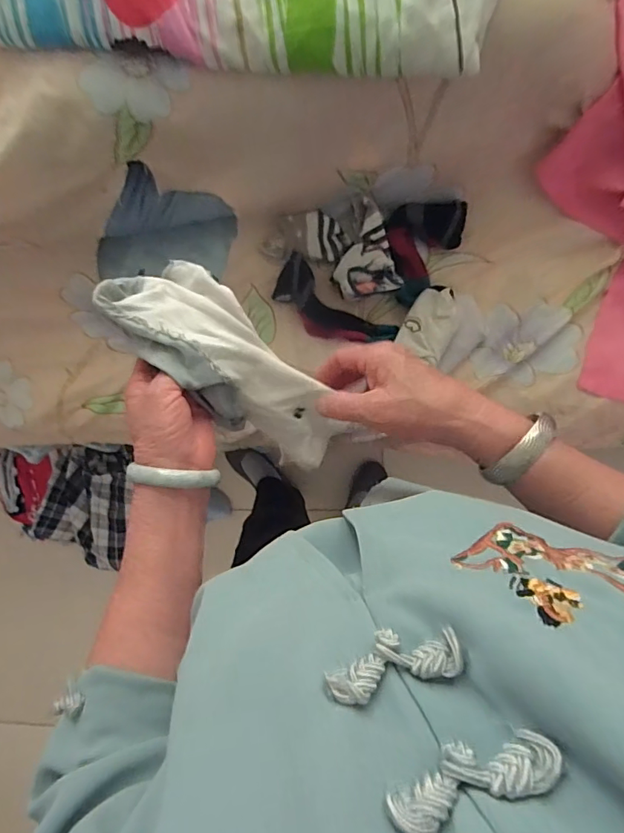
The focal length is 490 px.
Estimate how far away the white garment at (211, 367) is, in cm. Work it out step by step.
Edge pixels: (101, 281), (319, 465)
Actual size ≈ 24.3 cm
Size in the image = √((319 − 101)² + (465 − 281)²) = 285 px
Depth = focal length × actual size ÷ size in the image = 490 × 24.3 ÷ 285 = 41.8 cm
